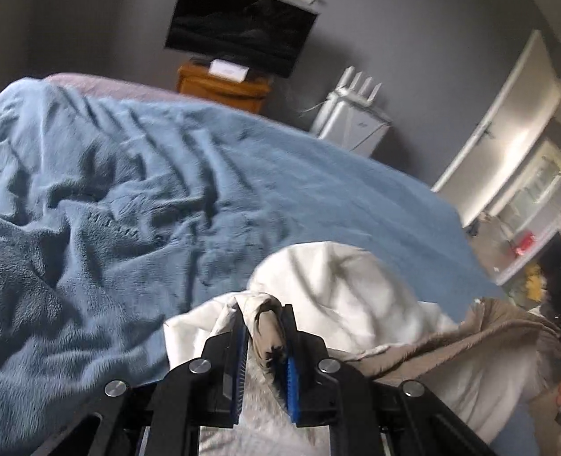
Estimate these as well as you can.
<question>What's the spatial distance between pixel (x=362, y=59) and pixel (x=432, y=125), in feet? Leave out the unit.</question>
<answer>2.2</answer>
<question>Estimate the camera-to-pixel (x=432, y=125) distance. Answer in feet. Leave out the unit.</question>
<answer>5.3</answer>
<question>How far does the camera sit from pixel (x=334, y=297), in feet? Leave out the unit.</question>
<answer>0.9</answer>
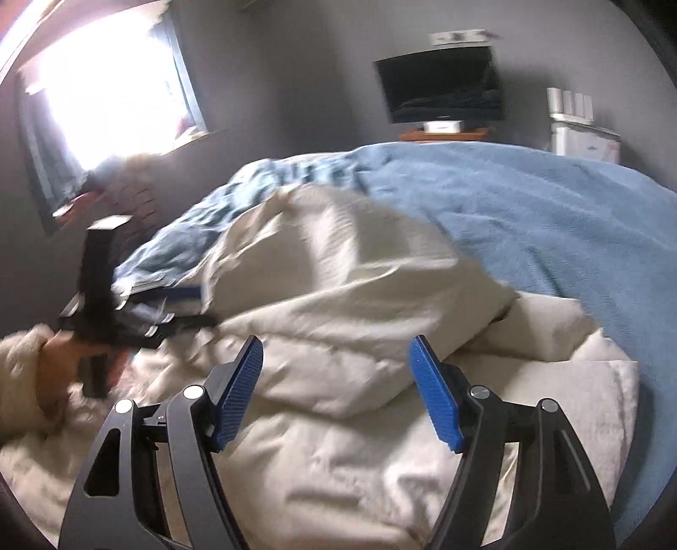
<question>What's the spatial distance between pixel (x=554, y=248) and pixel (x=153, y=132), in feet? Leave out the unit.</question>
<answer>7.4</answer>
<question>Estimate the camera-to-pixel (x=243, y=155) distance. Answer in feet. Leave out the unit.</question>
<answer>5.7</answer>
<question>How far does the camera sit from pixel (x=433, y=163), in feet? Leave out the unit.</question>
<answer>1.6</answer>
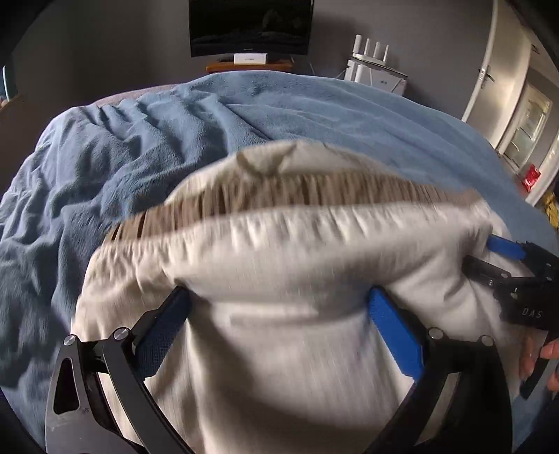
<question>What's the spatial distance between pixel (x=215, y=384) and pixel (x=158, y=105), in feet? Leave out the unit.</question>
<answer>1.6</answer>
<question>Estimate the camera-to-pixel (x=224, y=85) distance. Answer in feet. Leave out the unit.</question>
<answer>1.2</answer>
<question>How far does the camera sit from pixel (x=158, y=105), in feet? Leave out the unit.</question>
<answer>1.2</answer>
